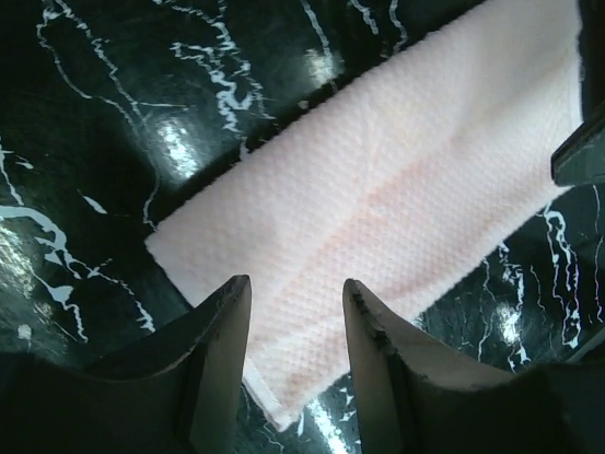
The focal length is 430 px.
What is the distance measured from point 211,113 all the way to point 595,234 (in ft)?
1.051

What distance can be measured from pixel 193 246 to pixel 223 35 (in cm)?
8.9

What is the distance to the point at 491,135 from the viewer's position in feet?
0.785

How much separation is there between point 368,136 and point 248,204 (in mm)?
64

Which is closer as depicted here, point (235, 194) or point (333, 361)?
point (235, 194)

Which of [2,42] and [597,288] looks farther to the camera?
[597,288]

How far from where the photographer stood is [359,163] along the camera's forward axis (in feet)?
0.652

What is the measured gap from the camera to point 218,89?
18.4 cm

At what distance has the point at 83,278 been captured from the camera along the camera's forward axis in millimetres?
177

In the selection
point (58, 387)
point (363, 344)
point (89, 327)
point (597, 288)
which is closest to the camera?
point (58, 387)

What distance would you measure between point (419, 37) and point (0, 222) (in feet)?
0.689

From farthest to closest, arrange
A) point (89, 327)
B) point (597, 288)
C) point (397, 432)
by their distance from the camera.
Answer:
point (597, 288)
point (89, 327)
point (397, 432)

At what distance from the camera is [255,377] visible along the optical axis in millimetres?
202

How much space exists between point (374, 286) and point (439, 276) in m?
0.039

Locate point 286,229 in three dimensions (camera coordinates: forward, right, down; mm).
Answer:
(188, -7, 1)

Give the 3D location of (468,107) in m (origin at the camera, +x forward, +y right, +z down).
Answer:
(0.221, 0.086, -0.062)

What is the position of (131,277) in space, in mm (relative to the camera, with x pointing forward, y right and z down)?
(185, -75, 22)

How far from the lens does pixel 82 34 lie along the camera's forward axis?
0.158 m

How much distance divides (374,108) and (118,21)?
11.1cm

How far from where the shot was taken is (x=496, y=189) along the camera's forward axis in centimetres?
24.9

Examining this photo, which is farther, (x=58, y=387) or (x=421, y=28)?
(x=421, y=28)

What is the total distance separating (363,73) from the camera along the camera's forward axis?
213mm

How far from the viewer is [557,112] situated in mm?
251
